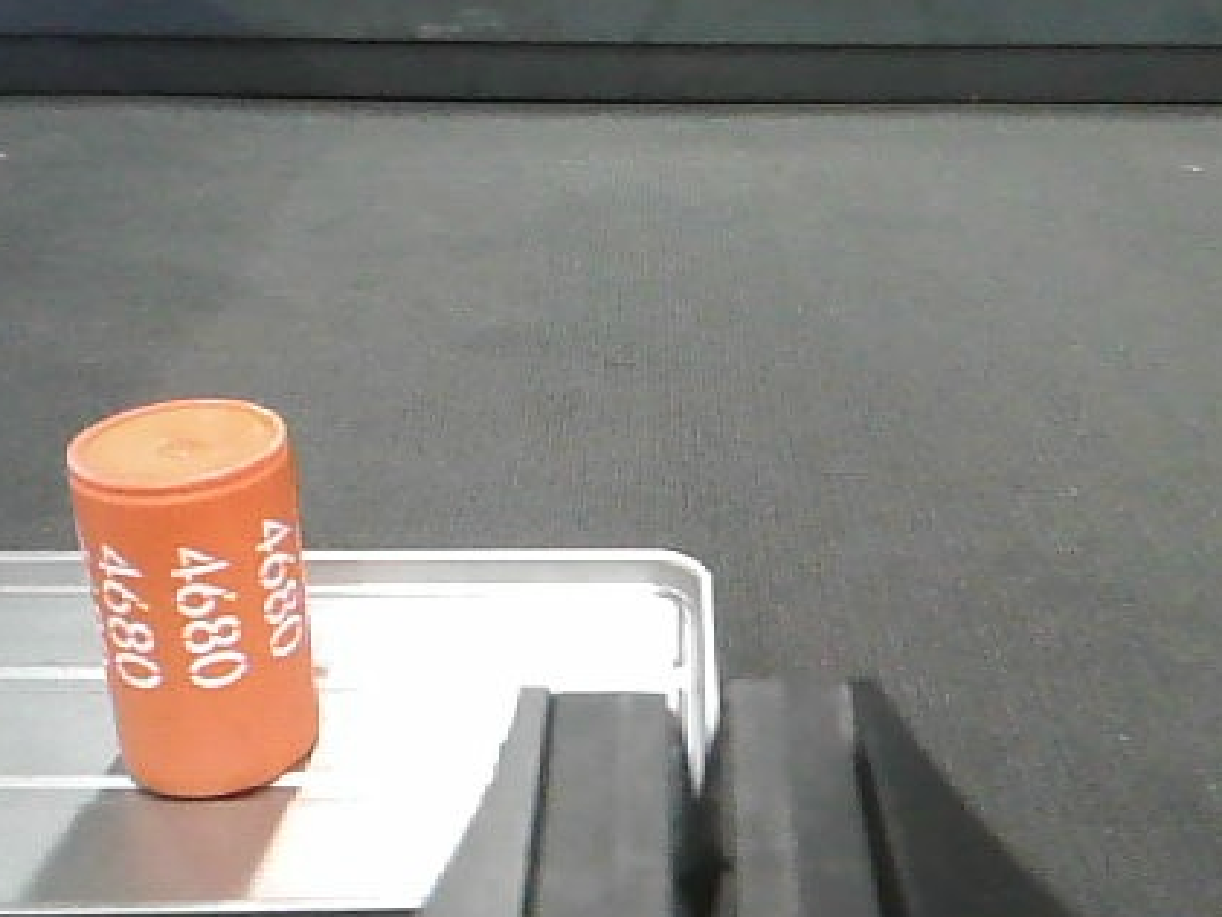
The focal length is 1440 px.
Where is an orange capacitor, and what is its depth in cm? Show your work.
Position in the image: (181, 483)
Endpoints: (169, 401), (239, 789)
Apparent size = √((239 − 169)² + (789 − 401)²) = 394 px
Actual size ≈ 8.9 cm
Depth = focal length × actual size / apparent size = 1440 × 8.9 / 394 = 32.5 cm
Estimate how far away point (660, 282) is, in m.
0.660
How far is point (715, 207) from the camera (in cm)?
76.9
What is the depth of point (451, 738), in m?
0.350
